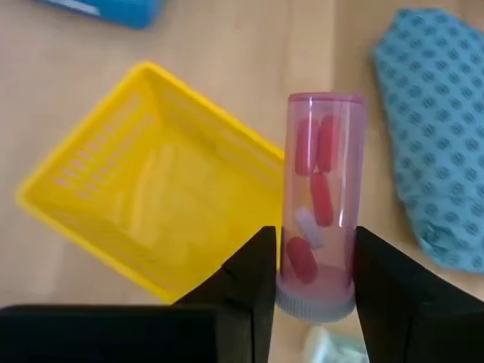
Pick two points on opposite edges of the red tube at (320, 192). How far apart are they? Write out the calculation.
Real span ~ 1.4 cm
Edges: (318, 174), (325, 226)
Apparent span = sqrt((325 - 318)**2 + (226 - 174)**2) = 52 px
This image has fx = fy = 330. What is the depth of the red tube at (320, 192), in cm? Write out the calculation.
Distance from the camera = focal length * real span / apparent span = 330 * 1.4 / 52 = 8.9 cm
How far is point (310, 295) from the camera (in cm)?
8.6
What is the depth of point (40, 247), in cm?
23.4
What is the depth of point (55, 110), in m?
0.259
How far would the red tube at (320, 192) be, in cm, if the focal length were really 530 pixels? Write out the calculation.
Distance from the camera = focal length * real span / apparent span = 530 * 1.4 / 52 = 14.3 cm
